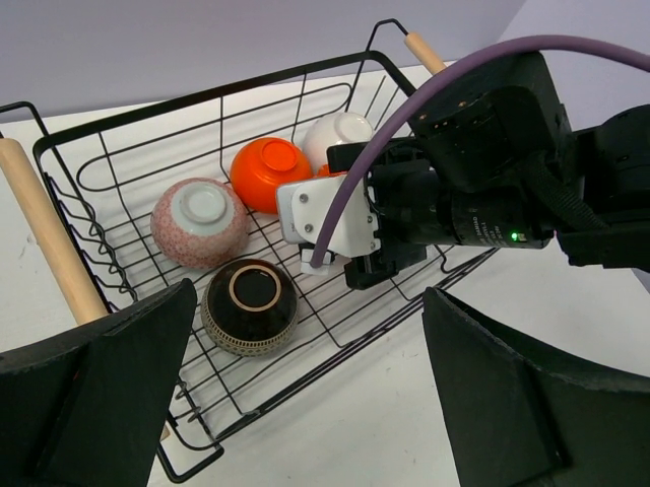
The horizontal offset in the image from the tool tip to the rack at pixel 114,198 is 26 cm left.
The separation between the fingertips and the white bowl at pixel 337,129 measures 43 cm.
In this image, the orange bowl at pixel 269,162 sits on the gripper's left.
The gripper's remaining advance to be level with the orange bowl at pixel 269,162 is 31 cm.
To grasp the pale pinkish bowl at pixel 199,222, the jaws have to slide left.
